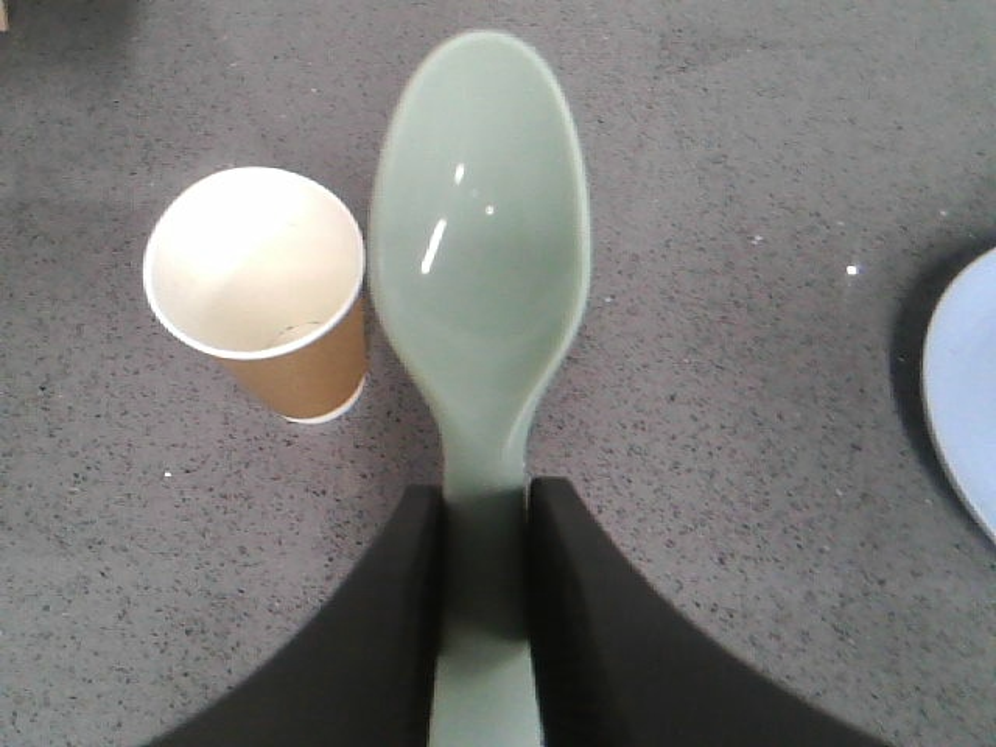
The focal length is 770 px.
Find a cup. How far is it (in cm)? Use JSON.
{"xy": [254, 256], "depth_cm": 35.8}
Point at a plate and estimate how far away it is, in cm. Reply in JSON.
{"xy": [959, 349], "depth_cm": 41.9}
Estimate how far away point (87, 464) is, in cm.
41.0
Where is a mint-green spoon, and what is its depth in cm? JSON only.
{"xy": [478, 210], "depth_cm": 14.8}
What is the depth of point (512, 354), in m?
0.136
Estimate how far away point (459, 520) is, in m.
0.117
